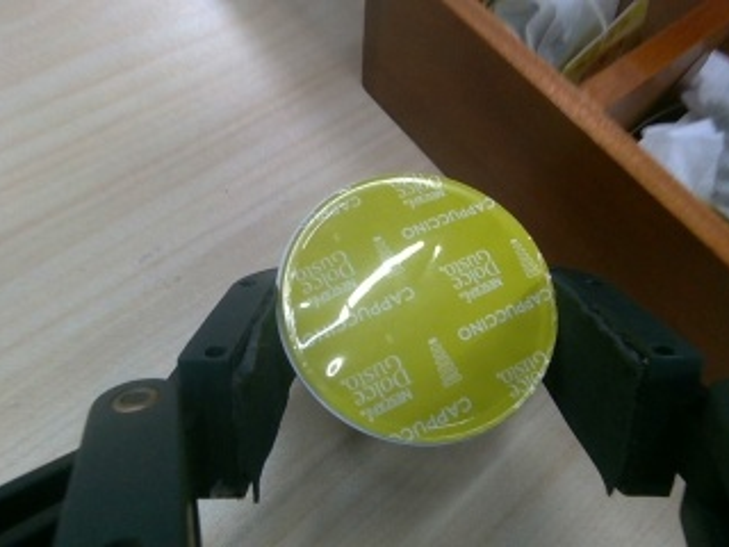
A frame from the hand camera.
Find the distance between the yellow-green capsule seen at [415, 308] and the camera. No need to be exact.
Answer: 9 centimetres
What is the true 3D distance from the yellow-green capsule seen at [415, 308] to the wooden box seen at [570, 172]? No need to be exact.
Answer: 5 centimetres
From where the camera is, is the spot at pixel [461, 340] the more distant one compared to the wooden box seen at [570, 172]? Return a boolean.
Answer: false
